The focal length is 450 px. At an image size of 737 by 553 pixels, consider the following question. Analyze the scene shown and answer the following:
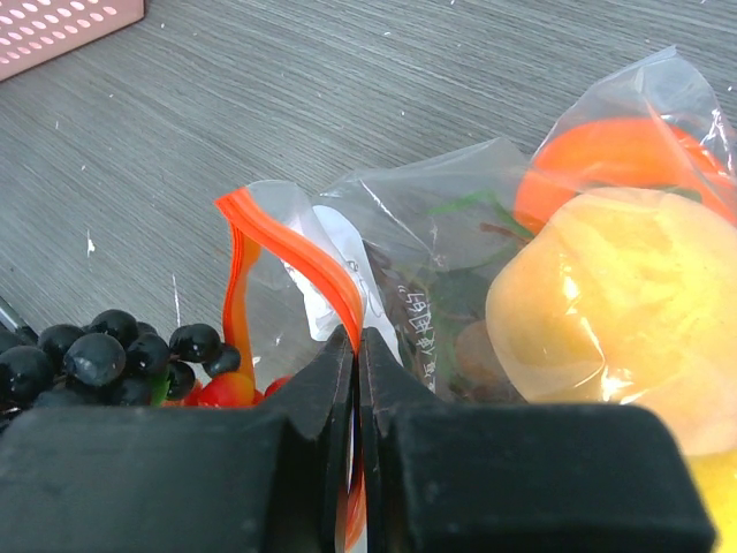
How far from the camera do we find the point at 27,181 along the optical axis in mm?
413

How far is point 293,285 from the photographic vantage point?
301 millimetres

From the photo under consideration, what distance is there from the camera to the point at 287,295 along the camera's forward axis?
0.992 feet

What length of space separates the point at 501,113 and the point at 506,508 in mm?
259

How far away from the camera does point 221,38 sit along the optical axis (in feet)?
1.095

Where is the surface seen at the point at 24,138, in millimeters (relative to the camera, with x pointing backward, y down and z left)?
(-417, -133, 315)

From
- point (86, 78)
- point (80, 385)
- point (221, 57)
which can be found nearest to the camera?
point (80, 385)

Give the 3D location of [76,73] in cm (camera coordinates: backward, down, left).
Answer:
(-39.4, -18.3, 25.1)

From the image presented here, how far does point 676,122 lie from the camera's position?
0.221 meters

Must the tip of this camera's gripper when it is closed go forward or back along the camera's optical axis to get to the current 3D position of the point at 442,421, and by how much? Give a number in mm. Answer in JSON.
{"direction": "back", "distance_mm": 115}

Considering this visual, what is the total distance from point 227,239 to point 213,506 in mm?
307

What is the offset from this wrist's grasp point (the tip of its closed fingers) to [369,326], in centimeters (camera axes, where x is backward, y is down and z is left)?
(1.0, -0.4, -0.4)

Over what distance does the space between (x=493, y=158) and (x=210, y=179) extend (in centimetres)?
20.1

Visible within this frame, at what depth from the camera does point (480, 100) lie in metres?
0.259

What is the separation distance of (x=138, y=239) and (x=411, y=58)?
0.245 meters

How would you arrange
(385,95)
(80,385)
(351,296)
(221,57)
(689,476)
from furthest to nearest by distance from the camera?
(221,57) > (385,95) > (80,385) > (351,296) > (689,476)

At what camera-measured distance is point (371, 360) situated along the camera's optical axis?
11.1 centimetres

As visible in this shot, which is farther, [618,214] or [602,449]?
[618,214]

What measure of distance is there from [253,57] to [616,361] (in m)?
0.302

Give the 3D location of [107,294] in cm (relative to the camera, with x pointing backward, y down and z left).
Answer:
(-36.7, 1.0, 20.8)

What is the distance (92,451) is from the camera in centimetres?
3.3

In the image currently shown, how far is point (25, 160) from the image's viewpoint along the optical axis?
41.5cm

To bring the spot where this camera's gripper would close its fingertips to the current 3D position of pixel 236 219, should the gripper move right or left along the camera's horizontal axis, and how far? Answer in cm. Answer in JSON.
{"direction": "left", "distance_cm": 4.2}

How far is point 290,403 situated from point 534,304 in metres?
0.111

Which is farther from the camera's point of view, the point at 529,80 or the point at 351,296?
the point at 529,80

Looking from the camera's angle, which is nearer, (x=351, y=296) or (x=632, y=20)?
(x=351, y=296)

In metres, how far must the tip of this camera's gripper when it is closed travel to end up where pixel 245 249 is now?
0.057
